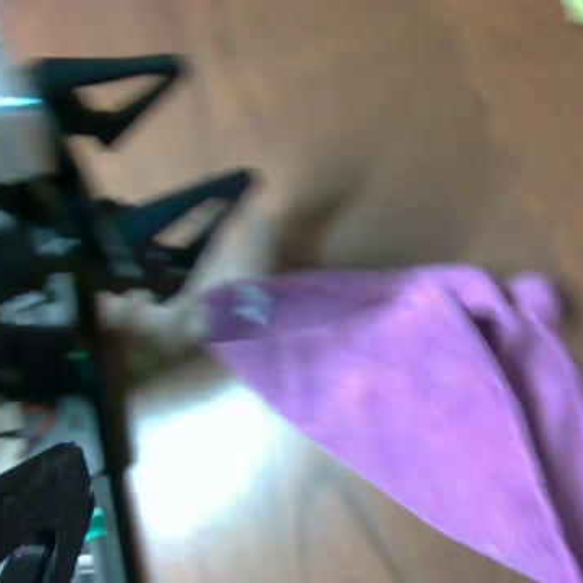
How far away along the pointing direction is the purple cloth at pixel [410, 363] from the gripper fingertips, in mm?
270 mm forward.

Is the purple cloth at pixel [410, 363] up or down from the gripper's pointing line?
It's down.

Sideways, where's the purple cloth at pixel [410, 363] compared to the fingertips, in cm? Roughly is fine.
Something like 6 cm right.

